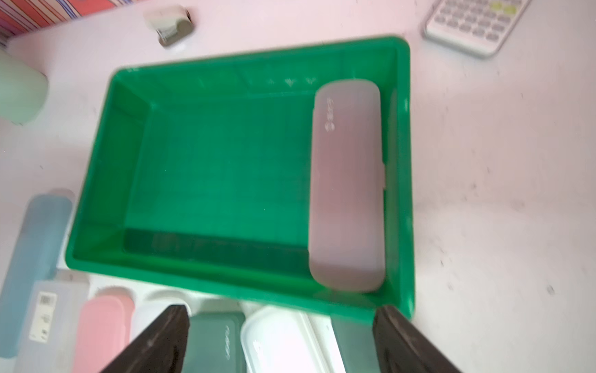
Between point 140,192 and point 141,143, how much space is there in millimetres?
71

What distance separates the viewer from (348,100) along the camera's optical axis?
0.27 metres

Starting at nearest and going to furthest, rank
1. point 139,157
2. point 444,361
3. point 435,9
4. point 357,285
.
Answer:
point 444,361 → point 357,285 → point 435,9 → point 139,157

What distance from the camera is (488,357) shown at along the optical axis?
21.6 centimetres

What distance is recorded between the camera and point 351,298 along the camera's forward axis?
0.21 meters

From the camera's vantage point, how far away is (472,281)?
23.0 centimetres

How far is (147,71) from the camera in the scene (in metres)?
0.30

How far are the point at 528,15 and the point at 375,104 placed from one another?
0.21 m

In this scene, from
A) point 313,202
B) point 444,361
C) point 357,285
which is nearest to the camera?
point 444,361

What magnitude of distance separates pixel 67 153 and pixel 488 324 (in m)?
0.61

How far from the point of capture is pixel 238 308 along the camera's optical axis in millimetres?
264

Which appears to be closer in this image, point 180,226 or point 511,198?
point 511,198

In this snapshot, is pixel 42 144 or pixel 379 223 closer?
pixel 379 223

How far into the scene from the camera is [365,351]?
9.14 inches

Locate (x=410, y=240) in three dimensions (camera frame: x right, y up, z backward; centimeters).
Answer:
(9.3, -4.2, -19.5)

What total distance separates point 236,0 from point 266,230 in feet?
1.16

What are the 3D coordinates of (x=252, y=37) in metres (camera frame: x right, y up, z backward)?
(-0.071, 0.212, -0.351)

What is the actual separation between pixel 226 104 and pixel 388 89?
0.21m

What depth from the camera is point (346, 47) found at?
242 mm

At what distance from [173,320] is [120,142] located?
1.052 feet

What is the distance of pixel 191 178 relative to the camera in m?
0.31

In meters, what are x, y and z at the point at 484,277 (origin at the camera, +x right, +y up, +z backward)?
(0.180, -0.082, -0.229)

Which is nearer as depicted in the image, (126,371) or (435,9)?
(126,371)
